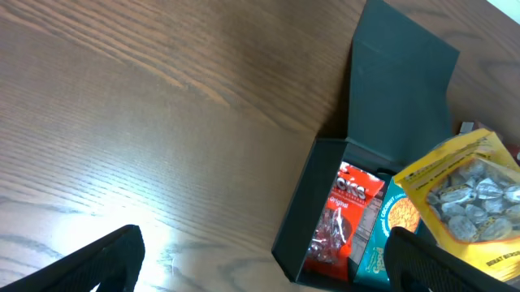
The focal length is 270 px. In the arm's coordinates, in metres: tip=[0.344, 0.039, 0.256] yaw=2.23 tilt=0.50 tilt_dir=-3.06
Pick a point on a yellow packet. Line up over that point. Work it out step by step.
Yellow packet: at (475, 223)
Going straight down, the gripper lands at: (202, 163)
Offset right in the image ≈ 0.223 m
Offset up in the image ≈ -0.039 m
Image right, in the arm's axes = (cos(yaw), sin(yaw)) = (cos(2.23), sin(2.23)) = (-0.612, 0.790)
Image up, in the arm's axes = (-sin(yaw), cos(yaw)) = (-0.790, -0.612)
Move = offset right * image right + offset up * image up = 0.223 * (-0.612, 0.790) + (-0.039) * (-0.790, -0.612) = (-0.106, 0.200) m
Goal = tip + move = (0.344, 0.039) + (-0.106, 0.200) = (0.238, 0.239) m
Distance to move = sqrt((-0.106)^2 + 0.200^2) = 0.226 m
Lined up before moving (within 0.02 m)? 0.226 >= 0.02, so no
